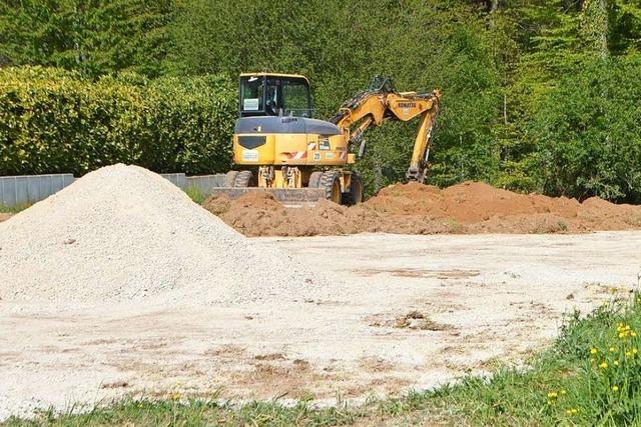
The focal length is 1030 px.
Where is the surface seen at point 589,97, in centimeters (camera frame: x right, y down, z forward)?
(705, -304, 2689)

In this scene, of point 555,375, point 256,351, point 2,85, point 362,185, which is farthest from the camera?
point 362,185

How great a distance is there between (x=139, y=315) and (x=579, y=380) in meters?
5.35

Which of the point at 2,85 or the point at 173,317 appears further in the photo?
the point at 2,85

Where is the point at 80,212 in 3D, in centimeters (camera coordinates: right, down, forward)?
(-296, -1, 1268)

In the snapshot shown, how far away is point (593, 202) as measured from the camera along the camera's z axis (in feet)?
74.5

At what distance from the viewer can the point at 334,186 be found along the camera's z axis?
2192cm

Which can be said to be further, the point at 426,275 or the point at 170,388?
the point at 426,275

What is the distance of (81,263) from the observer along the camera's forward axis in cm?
1179

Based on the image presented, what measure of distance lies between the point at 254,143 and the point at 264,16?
443 inches

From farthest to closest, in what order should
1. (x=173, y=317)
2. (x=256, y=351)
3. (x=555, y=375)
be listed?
(x=173, y=317) → (x=256, y=351) → (x=555, y=375)

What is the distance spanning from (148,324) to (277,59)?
22.9 meters

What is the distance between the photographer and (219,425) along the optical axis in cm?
613

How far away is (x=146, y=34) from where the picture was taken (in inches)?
1455

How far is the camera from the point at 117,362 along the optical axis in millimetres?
8000

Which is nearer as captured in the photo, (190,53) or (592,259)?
(592,259)

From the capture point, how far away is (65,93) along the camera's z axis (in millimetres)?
21625

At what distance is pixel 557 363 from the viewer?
286 inches

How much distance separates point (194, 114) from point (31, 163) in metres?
7.14

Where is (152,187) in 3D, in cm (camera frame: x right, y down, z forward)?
(-221, -34, 1354)

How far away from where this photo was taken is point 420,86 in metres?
34.3

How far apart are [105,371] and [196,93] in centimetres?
2143

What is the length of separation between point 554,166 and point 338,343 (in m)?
19.8
